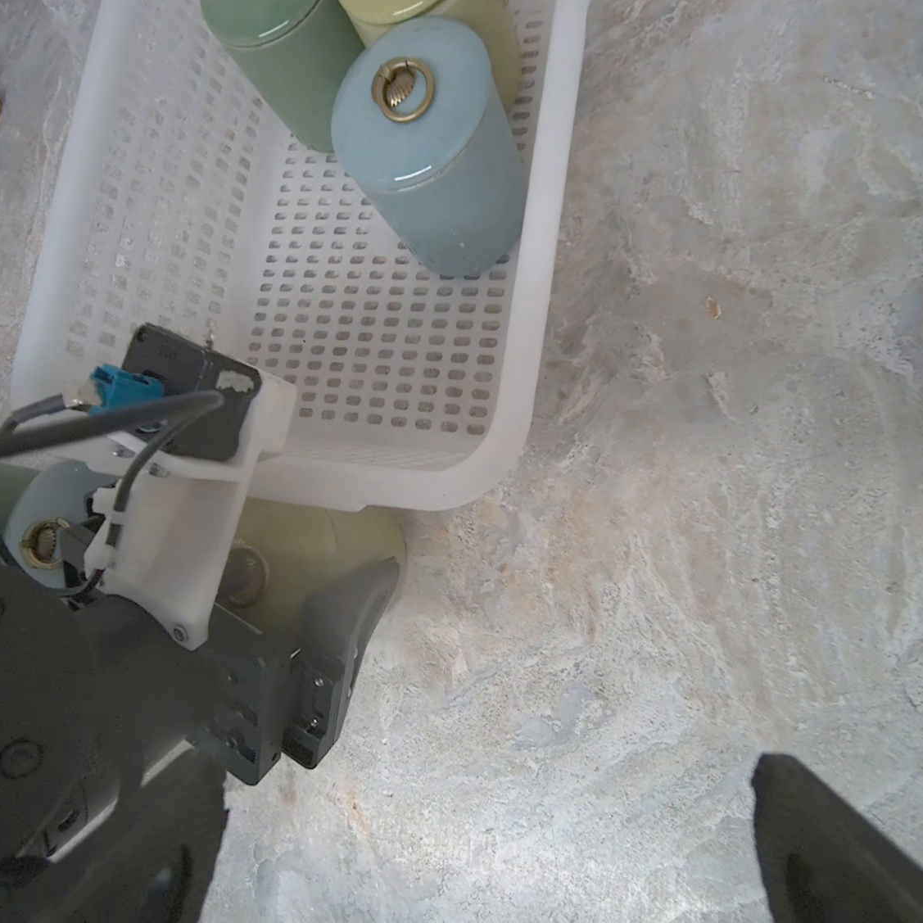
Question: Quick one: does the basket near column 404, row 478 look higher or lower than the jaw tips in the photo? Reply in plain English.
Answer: In the photo, the basket near column 404, row 478 appears higher than the jaw tips.

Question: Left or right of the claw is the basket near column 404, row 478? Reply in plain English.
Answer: Left!

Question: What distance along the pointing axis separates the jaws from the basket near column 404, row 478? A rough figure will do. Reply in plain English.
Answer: Close to 5 inches.

